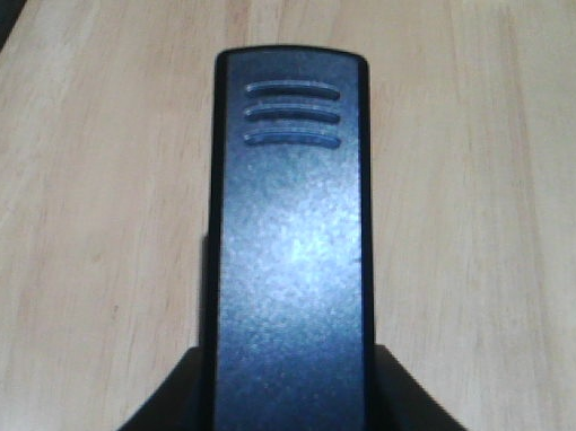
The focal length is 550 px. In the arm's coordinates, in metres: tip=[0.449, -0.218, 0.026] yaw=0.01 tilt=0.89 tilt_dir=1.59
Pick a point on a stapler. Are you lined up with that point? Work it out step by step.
Stapler: at (291, 225)
Spot straight below the gripper: (287, 387)
Error right in the picture: about 0.001 m
Error up in the picture: about 0.020 m
Picture right, in the arm's axes = (cos(yaw), sin(yaw)) = (cos(0.01), sin(0.01)) = (1.000, 0.010)
Picture up, in the arm's axes = (-sin(yaw), cos(yaw)) = (-0.010, 1.000)
Move = error right * picture right + error up * picture up = 0.001 * (1.000, 0.010) + 0.020 * (-0.010, 1.000) = (0.001, 0.020) m
New position = tip + move = (0.449, -0.218) + (0.001, 0.020) = (0.450, -0.198) m
Distance to move = sqrt(0.001^2 + 0.020^2) = 0.02002 m
Lined up (within 0.02 m)? 0.02002 >= 0.02, so no
